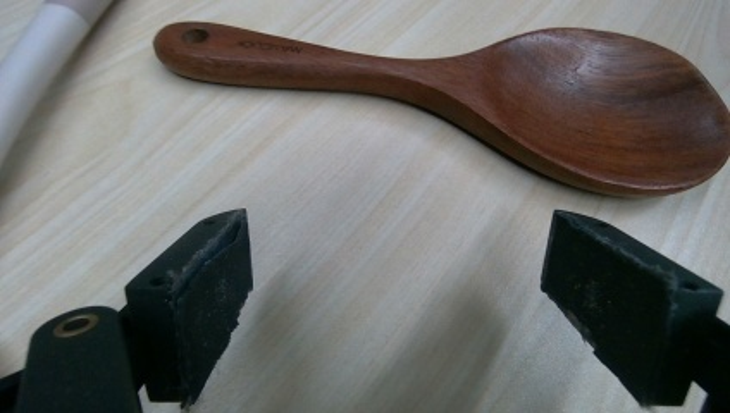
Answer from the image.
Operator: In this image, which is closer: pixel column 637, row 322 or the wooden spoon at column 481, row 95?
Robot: Pixel column 637, row 322 is closer to the camera.
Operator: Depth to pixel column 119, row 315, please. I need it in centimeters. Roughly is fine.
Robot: Maybe 6 cm.
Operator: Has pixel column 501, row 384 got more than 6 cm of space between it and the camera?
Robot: Yep
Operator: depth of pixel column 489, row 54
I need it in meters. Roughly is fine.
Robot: It's about 0.14 m away.
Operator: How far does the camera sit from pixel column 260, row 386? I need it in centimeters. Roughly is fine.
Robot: Somewhere near 10 cm.
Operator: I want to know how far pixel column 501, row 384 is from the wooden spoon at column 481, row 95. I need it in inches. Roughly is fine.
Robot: Straight line: 4 in.
